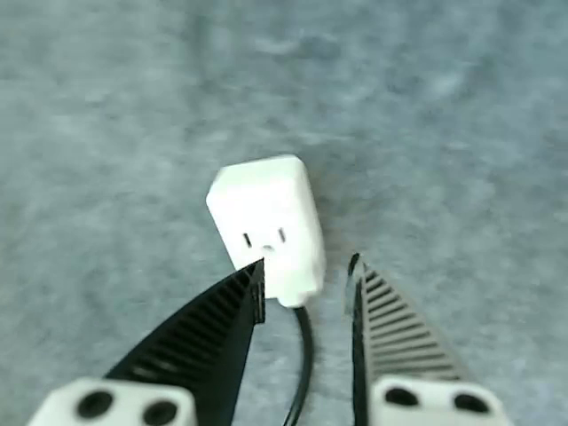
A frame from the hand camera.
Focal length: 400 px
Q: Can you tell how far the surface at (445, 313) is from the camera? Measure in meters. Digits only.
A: 0.162
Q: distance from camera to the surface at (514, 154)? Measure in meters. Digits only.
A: 0.135
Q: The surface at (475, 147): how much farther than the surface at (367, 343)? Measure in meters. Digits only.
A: 0.046
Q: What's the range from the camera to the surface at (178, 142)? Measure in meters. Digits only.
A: 0.145
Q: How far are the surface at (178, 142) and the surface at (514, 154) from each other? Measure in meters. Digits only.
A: 0.116
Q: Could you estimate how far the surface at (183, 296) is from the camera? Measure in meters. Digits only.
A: 0.170
